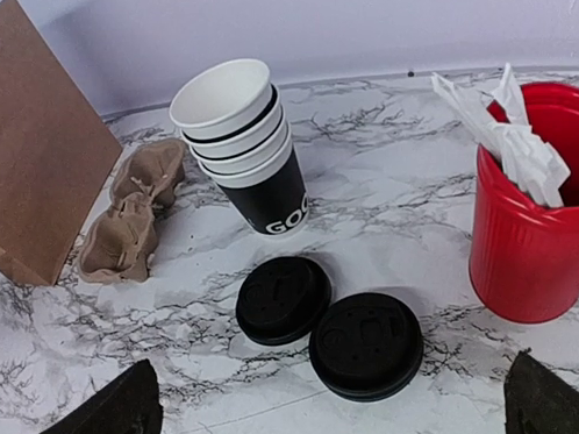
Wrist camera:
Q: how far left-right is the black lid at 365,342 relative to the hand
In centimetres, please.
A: 2.7 to the right
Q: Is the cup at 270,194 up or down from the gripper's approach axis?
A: down
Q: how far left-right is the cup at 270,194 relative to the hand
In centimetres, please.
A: 5.1 to the left
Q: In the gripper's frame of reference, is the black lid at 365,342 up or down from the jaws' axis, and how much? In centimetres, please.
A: 14.1 down
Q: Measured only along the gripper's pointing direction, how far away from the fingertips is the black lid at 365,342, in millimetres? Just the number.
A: 141
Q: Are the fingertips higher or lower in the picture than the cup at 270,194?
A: lower
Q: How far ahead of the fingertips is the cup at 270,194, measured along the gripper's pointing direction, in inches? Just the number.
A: 9.6
